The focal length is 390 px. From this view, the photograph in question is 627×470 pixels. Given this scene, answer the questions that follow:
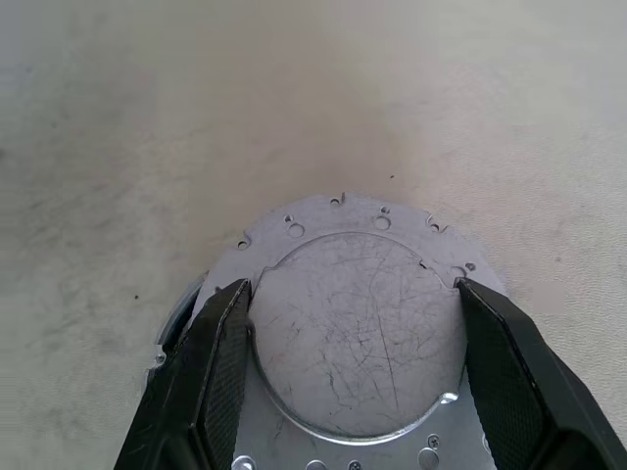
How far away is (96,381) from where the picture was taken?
0.140m

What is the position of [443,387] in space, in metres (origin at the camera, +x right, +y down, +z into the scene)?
(0.031, 0.036, 0.088)

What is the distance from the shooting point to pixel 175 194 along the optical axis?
0.569 ft

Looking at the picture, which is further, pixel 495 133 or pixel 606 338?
pixel 495 133

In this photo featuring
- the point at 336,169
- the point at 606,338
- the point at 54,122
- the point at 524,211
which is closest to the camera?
the point at 606,338

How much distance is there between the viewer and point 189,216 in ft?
0.547

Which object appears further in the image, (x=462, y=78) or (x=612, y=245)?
(x=462, y=78)

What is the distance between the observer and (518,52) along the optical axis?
184 mm

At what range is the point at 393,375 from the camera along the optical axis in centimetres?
8.9

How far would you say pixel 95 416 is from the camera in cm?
13.4

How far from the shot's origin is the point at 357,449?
8.4 cm

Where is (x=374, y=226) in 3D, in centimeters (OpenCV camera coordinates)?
(1.9, -0.2, 11.0)

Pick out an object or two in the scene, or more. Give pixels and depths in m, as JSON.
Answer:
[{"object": "lid", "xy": [359, 332], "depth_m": 0.093}]

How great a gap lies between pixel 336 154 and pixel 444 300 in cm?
9.3

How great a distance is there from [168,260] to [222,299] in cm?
7.7

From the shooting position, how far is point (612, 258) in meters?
0.134
